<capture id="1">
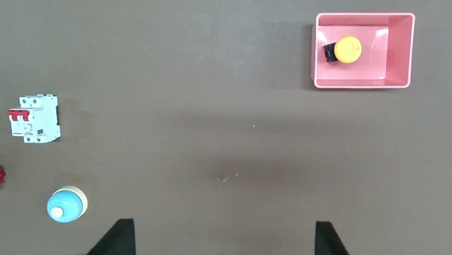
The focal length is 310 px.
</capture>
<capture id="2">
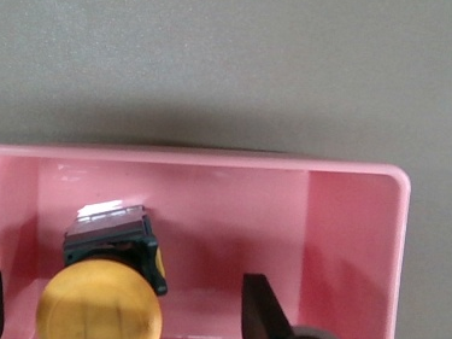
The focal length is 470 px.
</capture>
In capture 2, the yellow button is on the left.
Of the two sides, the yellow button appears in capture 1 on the right.
